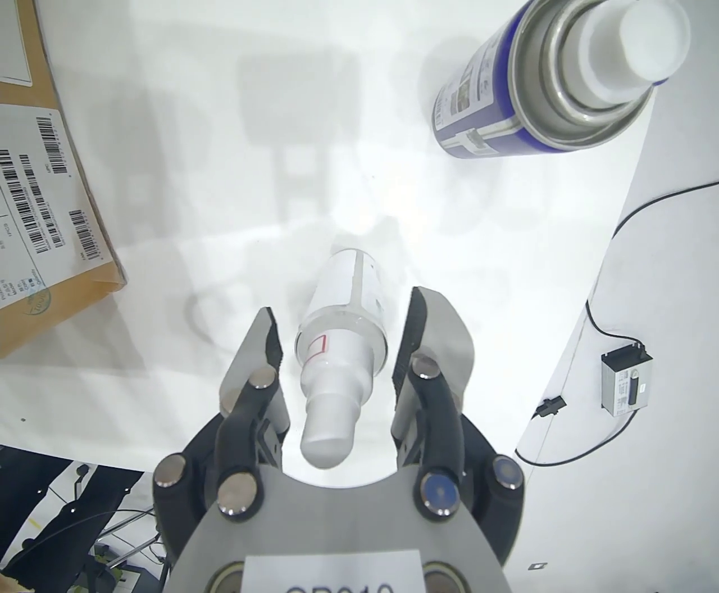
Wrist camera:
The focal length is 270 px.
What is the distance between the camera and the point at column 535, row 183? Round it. Around 16 centimeters.
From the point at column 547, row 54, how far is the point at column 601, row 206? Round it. Around 14 centimeters.
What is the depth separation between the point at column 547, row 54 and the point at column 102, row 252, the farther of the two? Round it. Around 12 centimeters.
